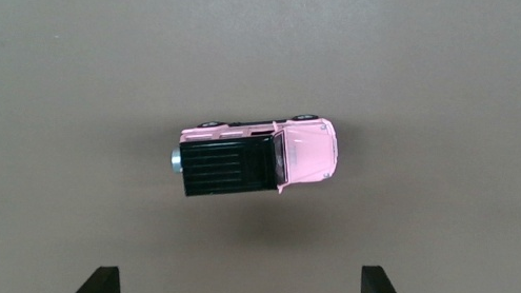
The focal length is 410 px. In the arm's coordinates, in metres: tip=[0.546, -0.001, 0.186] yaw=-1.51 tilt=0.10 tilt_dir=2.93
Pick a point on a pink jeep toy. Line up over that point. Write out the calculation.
Pink jeep toy: pixel (262, 155)
Where the gripper would land: (258, 165)
Error right in the picture ≈ 0.003 m
Error up in the picture ≈ 0.008 m
Picture right, in the arm's axes = (cos(yaw), sin(yaw)) = (cos(-1.51), sin(-1.51)) = (0.061, -0.998)
Picture up, in the arm's axes = (-sin(yaw), cos(yaw)) = (0.998, 0.061)
Move = error right * picture right + error up * picture up = 0.003 * (0.061, -0.998) + 0.008 * (0.998, 0.061) = (0.008, -0.003) m
New position = tip + move = (0.546, -0.001) + (0.008, -0.003) = (0.554, -0.004) m
Length of the move = sqrt(0.008^2 + (-0.003)^2) = 0.009 m
Lined up to begin with (within 0.02 m)? 0.009 < 0.02, so yes
